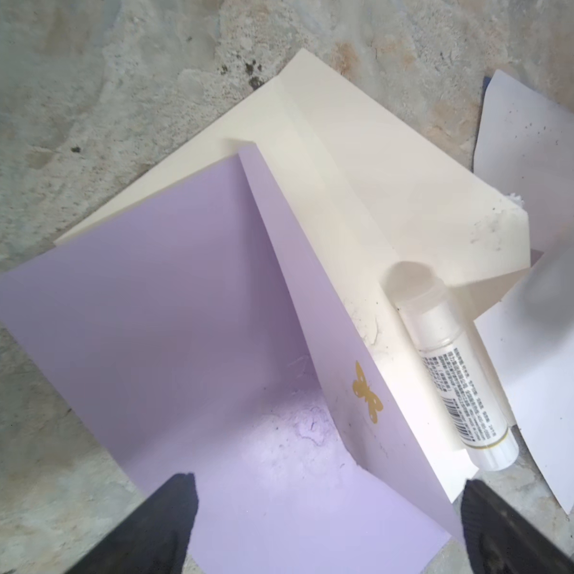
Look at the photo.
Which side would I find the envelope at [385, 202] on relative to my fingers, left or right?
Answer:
From what I can see, right.
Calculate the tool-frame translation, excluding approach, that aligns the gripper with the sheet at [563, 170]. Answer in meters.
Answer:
The gripper should go 0.150 meters to the right and 0.069 meters up.
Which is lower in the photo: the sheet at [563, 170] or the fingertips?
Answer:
The fingertips are lower in the photo.
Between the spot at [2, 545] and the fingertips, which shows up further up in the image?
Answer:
The fingertips are further up in the image.
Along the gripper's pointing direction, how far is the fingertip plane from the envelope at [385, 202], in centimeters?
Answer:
9.8 centimeters along the approach axis.
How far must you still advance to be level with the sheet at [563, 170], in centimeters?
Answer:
The sheet at [563, 170] is 15.2 centimeters ahead.
